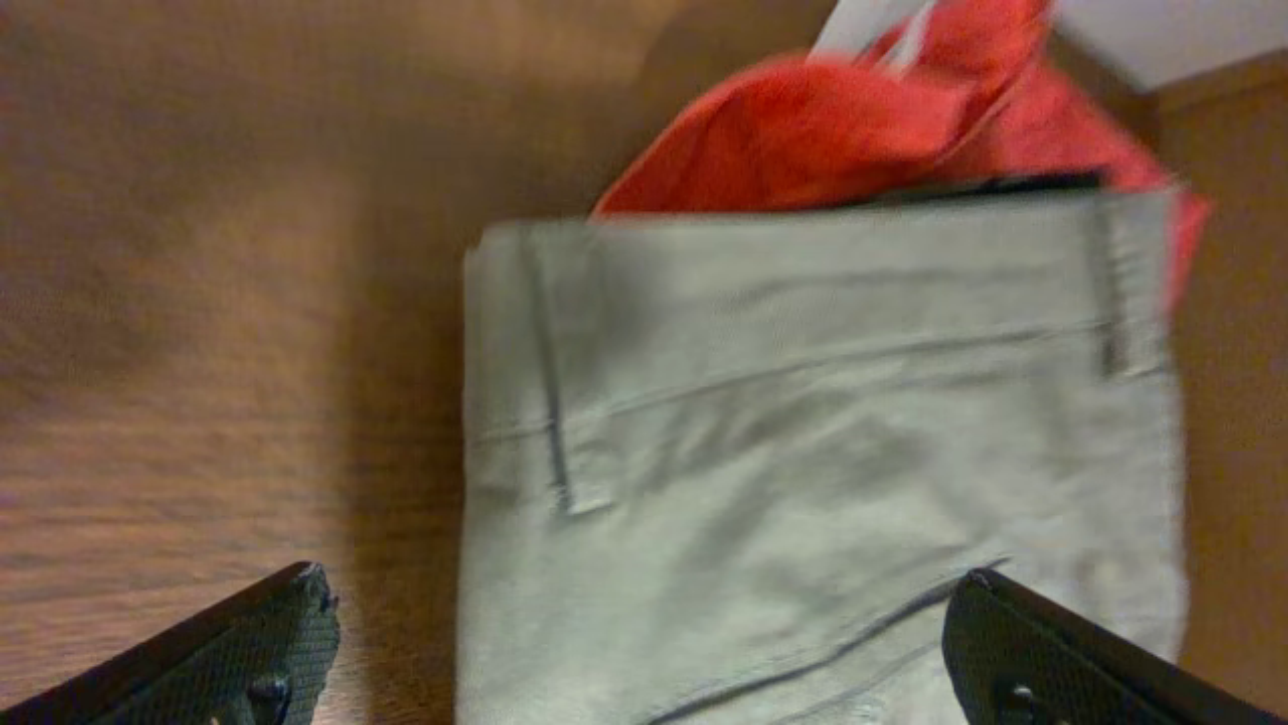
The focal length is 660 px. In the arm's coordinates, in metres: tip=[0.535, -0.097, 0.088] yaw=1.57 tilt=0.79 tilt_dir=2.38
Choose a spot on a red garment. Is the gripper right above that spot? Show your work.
Red garment: pixel (816, 131)
Spot straight below the gripper: (478, 539)
Gap right in the picture ≈ 0.109 m
Gap up in the picture ≈ 0.123 m
Picture right, in the arm's axes = (cos(yaw), sin(yaw)) = (cos(1.57), sin(1.57)) = (0.001, 1.000)
Picture up, in the arm's axes = (-sin(yaw), cos(yaw)) = (-1.000, 0.001)
Move = gap right · picture right + gap up · picture up = 0.109 · (0.001, 1.000) + 0.123 · (-1.000, 0.001) = (-0.123, 0.109) m
New position = tip + move = (0.535, -0.097) + (-0.123, 0.109) = (0.412, 0.012) m
Distance to move = √((-0.123)² + 0.109²) = 0.164 m
Lined up (within 0.02 m)? 0.164 ≥ 0.02, so no
